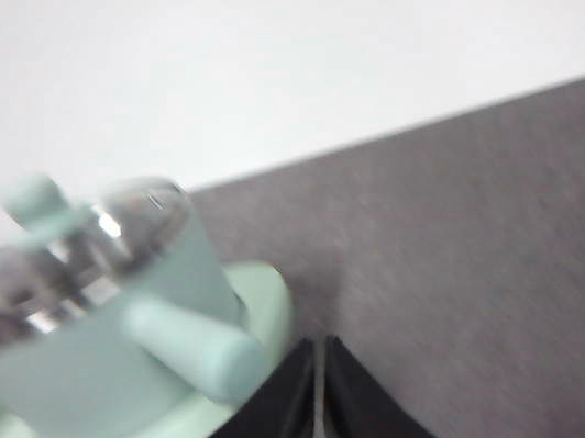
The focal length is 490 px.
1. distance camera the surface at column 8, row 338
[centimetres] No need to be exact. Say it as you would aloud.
Twenty-five centimetres
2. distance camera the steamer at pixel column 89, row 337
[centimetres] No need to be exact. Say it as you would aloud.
Twenty-five centimetres
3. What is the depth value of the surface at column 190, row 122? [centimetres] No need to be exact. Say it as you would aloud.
Seventy-eight centimetres
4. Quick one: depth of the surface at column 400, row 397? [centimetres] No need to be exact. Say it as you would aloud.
Thirty centimetres
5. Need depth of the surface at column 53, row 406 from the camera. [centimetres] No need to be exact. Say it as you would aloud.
Twenty-seven centimetres
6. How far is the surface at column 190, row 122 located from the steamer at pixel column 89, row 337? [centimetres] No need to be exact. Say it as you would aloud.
Fifty-seven centimetres
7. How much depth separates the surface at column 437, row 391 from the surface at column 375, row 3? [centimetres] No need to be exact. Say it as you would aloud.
Thirty-six centimetres
